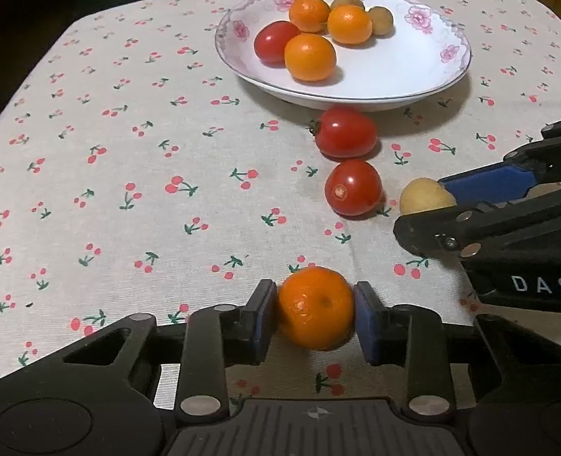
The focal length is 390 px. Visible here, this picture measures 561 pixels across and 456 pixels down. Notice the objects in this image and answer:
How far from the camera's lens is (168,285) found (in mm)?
182

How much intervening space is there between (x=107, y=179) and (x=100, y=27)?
0.768 ft

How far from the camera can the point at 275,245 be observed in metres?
0.194

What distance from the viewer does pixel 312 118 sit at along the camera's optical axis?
0.242m

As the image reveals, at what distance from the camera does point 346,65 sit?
26.8 centimetres

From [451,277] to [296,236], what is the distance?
3.21 inches

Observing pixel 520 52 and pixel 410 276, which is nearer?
pixel 410 276

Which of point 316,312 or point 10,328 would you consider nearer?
point 316,312

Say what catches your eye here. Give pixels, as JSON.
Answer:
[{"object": "plate", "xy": [422, 90]}]

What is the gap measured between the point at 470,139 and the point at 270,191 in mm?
138

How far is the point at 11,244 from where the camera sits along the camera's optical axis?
0.192 metres

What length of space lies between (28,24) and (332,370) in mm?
546

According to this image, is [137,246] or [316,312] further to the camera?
[137,246]

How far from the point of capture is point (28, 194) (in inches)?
8.32

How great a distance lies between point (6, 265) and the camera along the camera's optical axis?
18.4 cm

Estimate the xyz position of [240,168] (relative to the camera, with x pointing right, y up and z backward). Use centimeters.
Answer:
(-2.3, 3.4, -22.1)

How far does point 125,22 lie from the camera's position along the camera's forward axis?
1.122 feet

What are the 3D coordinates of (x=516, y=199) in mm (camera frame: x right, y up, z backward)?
(111, 12, -159)
